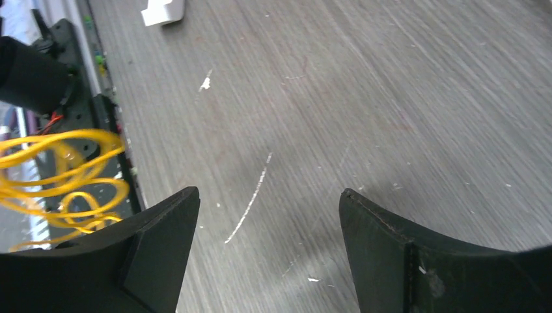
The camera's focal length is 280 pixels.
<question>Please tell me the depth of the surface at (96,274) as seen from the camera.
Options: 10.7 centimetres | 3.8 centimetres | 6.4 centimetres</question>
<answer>6.4 centimetres</answer>
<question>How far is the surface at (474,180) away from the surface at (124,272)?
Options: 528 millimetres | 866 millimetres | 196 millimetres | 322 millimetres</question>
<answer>196 millimetres</answer>
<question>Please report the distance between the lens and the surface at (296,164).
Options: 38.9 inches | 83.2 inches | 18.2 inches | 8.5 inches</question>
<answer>8.5 inches</answer>
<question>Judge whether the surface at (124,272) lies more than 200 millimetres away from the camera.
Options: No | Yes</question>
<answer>No</answer>
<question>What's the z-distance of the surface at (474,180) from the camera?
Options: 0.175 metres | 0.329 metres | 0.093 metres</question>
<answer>0.175 metres</answer>
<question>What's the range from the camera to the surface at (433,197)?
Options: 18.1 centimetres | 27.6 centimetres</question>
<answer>18.1 centimetres</answer>
